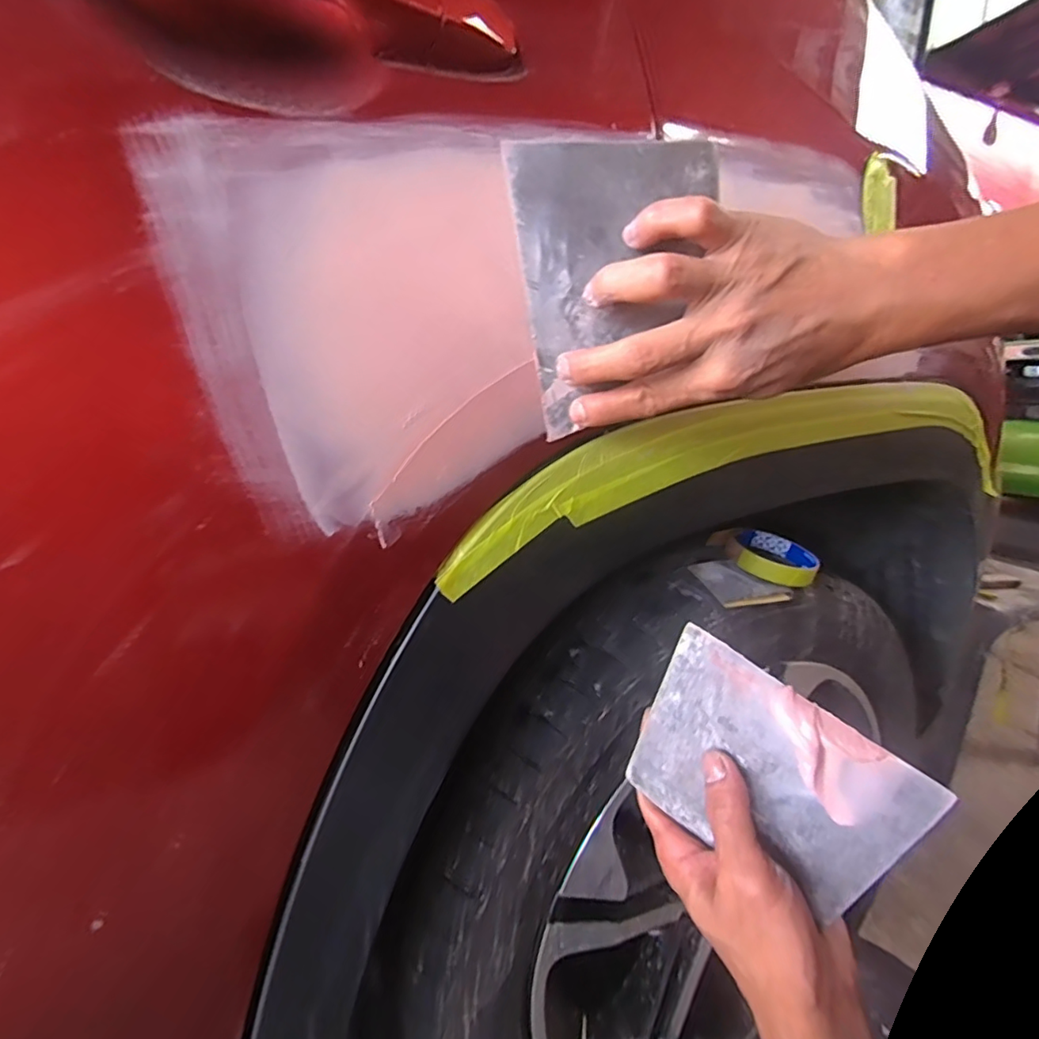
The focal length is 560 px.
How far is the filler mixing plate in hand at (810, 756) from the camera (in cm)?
30.0
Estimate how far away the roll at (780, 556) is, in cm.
54.1
